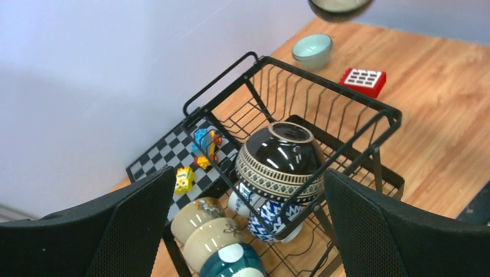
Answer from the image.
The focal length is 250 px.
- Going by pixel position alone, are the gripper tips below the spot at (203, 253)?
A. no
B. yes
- A. no
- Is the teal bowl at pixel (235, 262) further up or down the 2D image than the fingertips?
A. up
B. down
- B. down
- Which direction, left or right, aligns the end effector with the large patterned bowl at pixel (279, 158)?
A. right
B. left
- A. right
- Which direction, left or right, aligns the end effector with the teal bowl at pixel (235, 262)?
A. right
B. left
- B. left
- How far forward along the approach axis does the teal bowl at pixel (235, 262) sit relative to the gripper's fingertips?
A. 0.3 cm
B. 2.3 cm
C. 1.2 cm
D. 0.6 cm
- B. 2.3 cm
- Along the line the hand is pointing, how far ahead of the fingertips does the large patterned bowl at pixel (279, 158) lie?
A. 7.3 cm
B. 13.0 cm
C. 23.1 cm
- A. 7.3 cm
